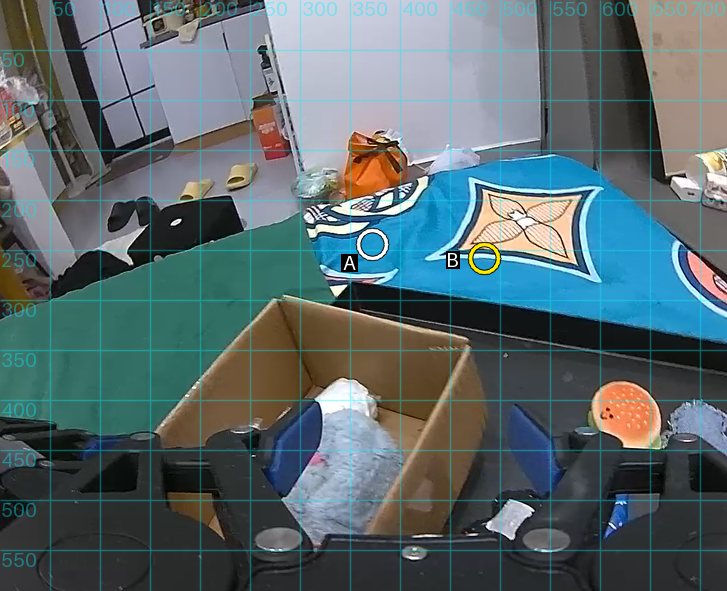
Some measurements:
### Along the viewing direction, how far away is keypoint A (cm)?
53.6 cm

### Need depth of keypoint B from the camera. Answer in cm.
47.4 cm

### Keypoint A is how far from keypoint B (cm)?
13.6 cm

